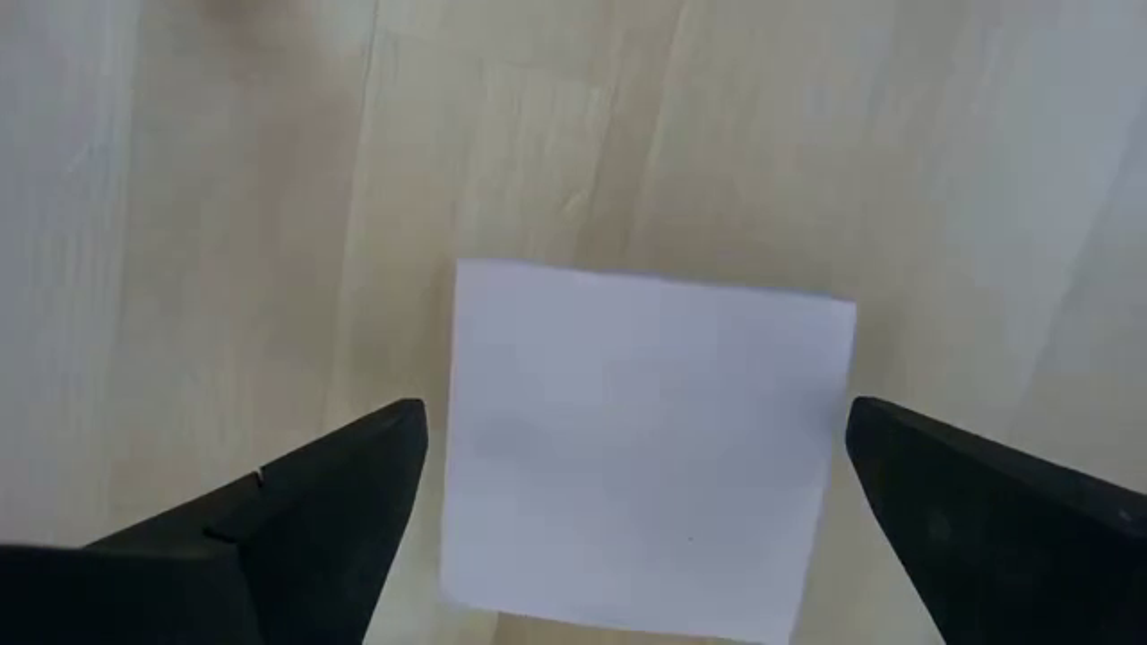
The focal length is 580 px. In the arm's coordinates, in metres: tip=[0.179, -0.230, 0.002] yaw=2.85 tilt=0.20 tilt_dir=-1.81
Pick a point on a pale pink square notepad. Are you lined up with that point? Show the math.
Pale pink square notepad: at (646, 448)
Spot straight below the gripper: (632, 429)
Offset right in the image ≈ 0.003 m
Offset up in the image ≈ -0.003 m
Image right, in the arm's axes = (cos(yaw), sin(yaw)) = (cos(2.85), sin(2.85)) = (-0.958, 0.287)
Image up, in the arm's axes = (-sin(yaw), cos(yaw)) = (-0.287, -0.958)
Move = offset right * image right + offset up * image up = 0.003 * (-0.958, 0.287) + (-0.003) * (-0.287, -0.958) = (-0.002, 0.004) m
Goal = tip + move = (0.179, -0.230) + (-0.002, 0.004) = (0.177, -0.226) m
Length of the move = sqrt((-0.002)^2 + 0.004^2) = 0.004 m
Lined up (within 0.02 m)? 0.004 < 0.02, so yes
